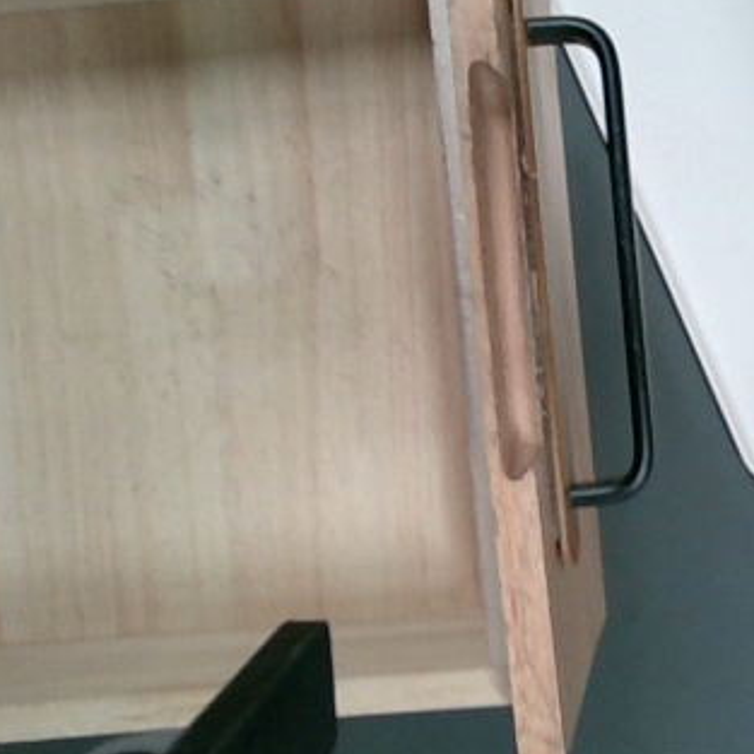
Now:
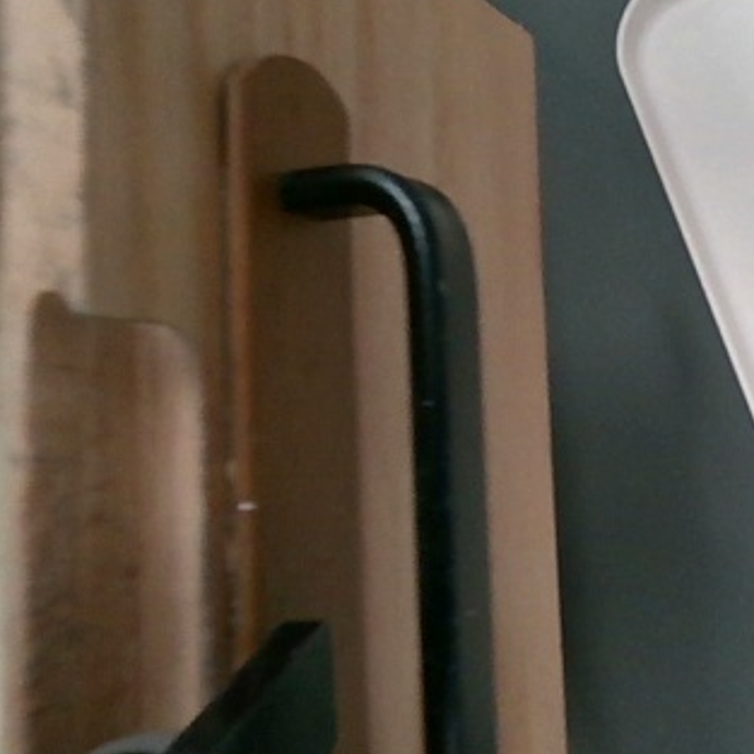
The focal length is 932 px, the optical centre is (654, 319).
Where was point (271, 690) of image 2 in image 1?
on the gripper
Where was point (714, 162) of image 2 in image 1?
hidden
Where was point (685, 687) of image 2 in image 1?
[594, 419]
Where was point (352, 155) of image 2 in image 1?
[526, 15]
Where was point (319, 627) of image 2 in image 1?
on the gripper
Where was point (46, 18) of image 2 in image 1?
out of view
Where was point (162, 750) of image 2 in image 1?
on the gripper
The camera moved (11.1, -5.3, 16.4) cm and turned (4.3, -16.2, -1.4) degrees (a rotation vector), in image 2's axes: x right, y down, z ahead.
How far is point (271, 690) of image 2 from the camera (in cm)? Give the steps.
Match in image 1: it moves with the camera, so can't triangulate
Depth ≈ 11.9 cm
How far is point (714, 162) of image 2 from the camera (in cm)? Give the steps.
Match in image 1: hidden, so can't triangulate
Depth ≈ 40.8 cm
